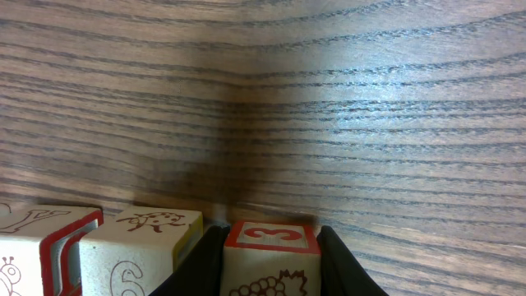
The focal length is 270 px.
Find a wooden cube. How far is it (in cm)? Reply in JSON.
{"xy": [271, 251], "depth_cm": 7.7}
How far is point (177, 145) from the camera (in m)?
0.106
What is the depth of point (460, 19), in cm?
9.1
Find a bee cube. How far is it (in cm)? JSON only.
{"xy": [43, 230], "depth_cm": 9.0}
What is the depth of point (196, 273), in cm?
6.3
